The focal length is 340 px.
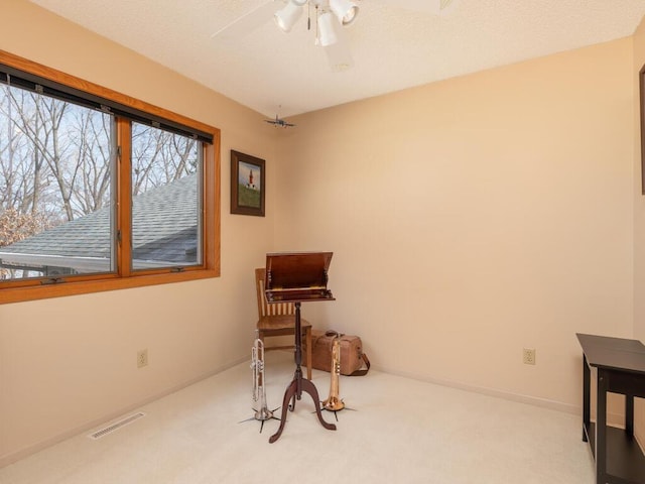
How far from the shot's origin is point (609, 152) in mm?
2303

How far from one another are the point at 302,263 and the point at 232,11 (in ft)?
5.17

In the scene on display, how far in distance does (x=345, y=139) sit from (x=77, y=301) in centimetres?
262

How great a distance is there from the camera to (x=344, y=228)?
343 cm

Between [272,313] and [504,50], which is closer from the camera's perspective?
[504,50]

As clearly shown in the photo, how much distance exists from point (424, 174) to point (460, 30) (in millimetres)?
1123

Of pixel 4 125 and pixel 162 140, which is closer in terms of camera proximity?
pixel 4 125

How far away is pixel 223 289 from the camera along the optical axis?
324 cm

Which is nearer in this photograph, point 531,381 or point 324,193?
point 531,381

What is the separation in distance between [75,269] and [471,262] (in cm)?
295

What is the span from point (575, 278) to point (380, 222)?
1.57 metres

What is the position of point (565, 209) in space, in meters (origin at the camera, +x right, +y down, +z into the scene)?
(1.77, -0.24, 2.44)

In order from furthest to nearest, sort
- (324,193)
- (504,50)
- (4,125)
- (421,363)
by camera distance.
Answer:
(324,193) > (421,363) > (504,50) > (4,125)

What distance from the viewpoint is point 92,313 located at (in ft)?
7.32

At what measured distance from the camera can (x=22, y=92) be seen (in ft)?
6.52

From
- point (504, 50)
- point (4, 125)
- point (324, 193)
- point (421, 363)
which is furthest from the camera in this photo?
point (324, 193)

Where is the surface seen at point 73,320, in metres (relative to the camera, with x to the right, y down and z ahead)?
(-1.58, 0.50, 2.13)

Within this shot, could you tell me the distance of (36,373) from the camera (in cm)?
197

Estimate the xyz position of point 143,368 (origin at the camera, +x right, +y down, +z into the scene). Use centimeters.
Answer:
(-136, 96, 255)

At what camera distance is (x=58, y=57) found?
206 centimetres

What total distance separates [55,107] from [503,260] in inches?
131

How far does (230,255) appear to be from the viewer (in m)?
3.31

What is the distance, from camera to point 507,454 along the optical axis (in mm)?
1977
